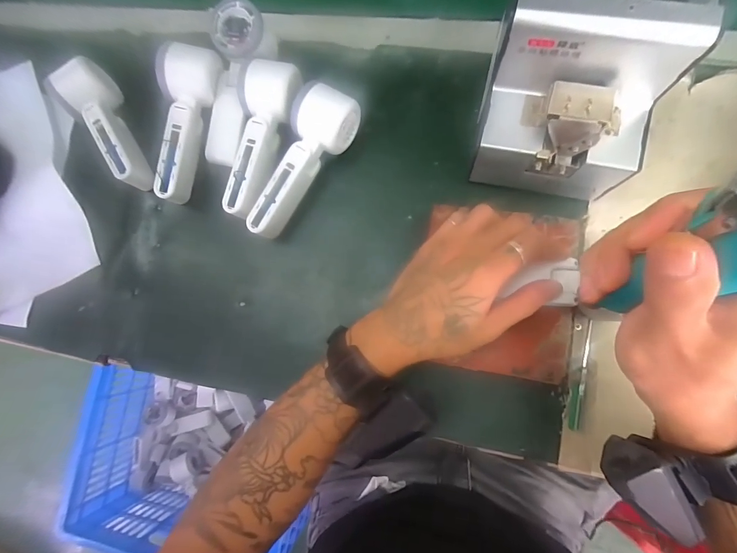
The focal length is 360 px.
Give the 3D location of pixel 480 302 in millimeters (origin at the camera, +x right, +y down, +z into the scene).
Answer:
(81, 19, 258)

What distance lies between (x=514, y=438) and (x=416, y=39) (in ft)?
1.391

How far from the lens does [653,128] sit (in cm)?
35.2

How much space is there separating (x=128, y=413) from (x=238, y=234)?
65.2cm

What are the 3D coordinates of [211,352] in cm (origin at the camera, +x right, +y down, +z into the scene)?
(-17.2, 8.3, 39.1)

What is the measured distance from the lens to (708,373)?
17.4cm

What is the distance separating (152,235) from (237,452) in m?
0.256

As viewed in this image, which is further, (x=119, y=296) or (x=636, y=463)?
(x=119, y=296)

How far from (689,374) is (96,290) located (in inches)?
20.51

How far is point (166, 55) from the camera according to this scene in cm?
36.6

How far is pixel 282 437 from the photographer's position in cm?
28.5

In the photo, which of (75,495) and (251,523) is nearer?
(251,523)

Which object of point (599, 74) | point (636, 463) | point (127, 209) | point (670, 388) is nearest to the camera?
point (670, 388)

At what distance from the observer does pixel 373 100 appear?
390 mm

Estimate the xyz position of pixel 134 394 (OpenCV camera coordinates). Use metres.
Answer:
(-0.519, 0.262, 0.792)

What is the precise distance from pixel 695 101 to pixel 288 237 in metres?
0.427

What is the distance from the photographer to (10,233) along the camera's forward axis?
0.408 meters

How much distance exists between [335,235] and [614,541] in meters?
1.100

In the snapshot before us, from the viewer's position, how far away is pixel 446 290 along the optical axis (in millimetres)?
262

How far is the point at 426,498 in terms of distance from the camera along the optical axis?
42.1cm

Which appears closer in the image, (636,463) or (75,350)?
(636,463)

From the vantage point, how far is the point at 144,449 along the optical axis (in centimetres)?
80.4

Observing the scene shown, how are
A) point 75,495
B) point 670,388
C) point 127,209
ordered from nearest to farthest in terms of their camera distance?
point 670,388
point 127,209
point 75,495
